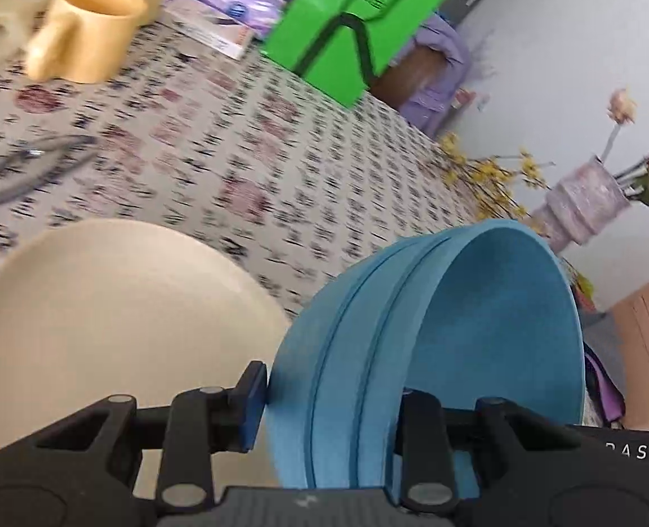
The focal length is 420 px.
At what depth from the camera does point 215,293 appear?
0.269 meters

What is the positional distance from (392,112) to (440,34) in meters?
0.593

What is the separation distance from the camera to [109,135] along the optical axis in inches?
12.24

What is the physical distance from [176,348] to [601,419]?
2.341ft

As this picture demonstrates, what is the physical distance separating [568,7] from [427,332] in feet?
7.449

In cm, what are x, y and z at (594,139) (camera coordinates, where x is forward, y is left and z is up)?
(122.2, -95.5, 43.9)

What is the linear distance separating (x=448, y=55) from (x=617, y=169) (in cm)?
64.9

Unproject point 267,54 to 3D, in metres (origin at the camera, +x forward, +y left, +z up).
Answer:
(0.595, 0.086, 0.325)

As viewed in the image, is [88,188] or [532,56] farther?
[532,56]

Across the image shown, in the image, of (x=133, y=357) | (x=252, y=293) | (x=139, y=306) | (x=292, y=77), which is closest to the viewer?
(x=133, y=357)

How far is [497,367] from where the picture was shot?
0.203m

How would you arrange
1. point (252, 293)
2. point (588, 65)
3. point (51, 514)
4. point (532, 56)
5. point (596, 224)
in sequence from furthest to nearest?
1. point (532, 56)
2. point (588, 65)
3. point (596, 224)
4. point (252, 293)
5. point (51, 514)

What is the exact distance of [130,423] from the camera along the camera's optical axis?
81 millimetres

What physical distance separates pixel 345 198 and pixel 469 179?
367mm

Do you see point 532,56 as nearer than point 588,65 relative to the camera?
No

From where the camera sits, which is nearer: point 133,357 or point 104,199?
point 133,357

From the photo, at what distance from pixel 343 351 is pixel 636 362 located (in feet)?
2.771

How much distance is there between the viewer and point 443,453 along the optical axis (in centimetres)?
7.2

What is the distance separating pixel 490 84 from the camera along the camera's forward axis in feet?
6.507

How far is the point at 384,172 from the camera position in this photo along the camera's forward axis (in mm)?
581

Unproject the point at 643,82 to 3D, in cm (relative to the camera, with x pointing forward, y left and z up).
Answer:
(105.9, -112.3, 63.6)

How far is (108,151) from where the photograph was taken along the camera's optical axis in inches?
11.84

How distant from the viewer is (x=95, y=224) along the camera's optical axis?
0.220 m
